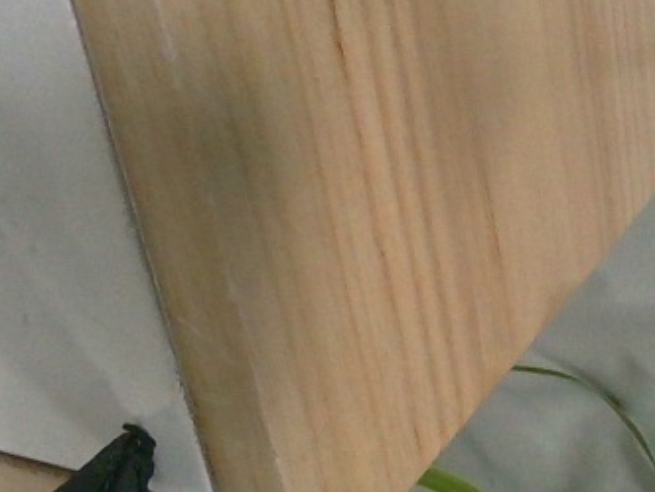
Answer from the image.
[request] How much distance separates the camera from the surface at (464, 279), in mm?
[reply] approximately 122 mm
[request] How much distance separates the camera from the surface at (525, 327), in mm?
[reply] approximately 142 mm
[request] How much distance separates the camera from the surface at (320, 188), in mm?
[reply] approximately 91 mm
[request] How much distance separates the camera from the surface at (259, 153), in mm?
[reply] approximately 83 mm
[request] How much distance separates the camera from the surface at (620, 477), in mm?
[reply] approximately 420 mm
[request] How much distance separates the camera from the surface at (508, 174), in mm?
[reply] approximately 135 mm
